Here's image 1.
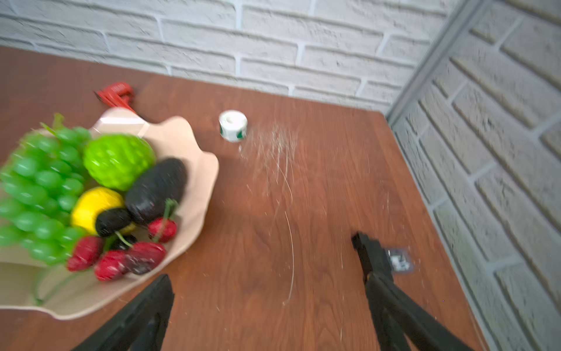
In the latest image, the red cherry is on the left.
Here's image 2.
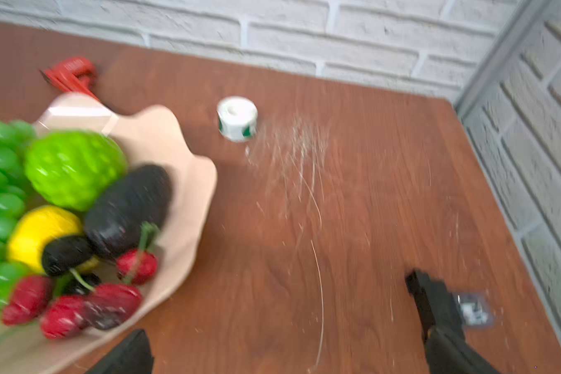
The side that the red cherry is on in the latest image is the left.
